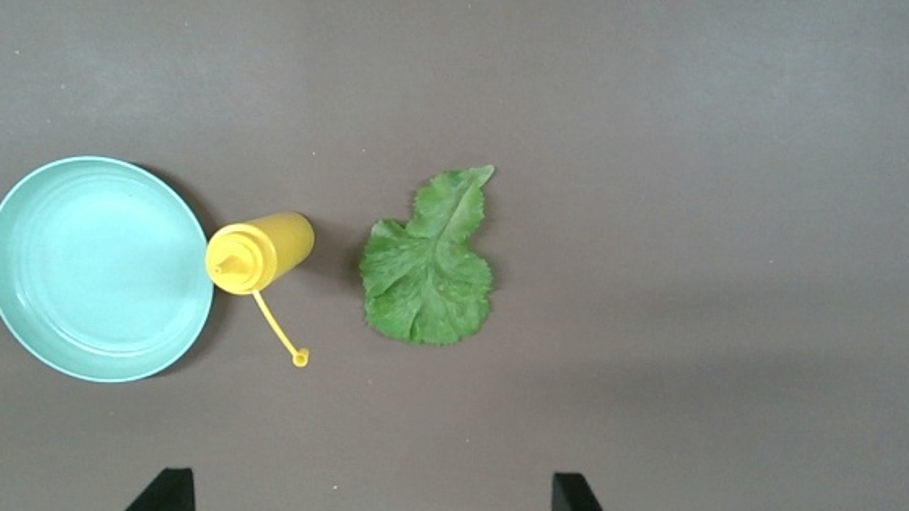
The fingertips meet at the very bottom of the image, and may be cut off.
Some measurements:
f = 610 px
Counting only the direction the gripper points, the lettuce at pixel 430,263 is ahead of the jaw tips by 370 mm.
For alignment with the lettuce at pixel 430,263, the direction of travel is right.
